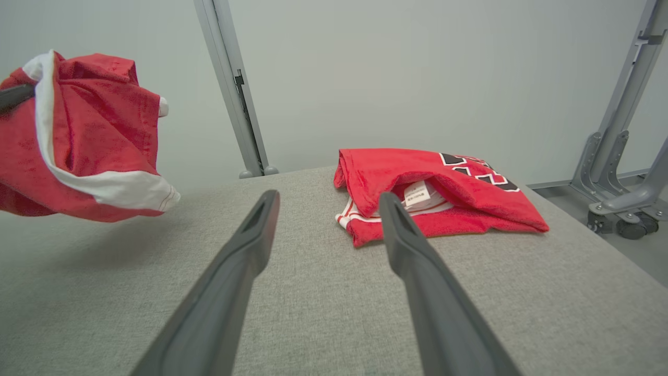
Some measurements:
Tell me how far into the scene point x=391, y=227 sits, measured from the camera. 0.089 m
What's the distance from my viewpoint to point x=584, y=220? 0.690 m
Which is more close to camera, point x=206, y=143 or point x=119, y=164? Point x=119, y=164
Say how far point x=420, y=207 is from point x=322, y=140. 0.462 m
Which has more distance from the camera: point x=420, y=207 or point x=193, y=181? Point x=193, y=181
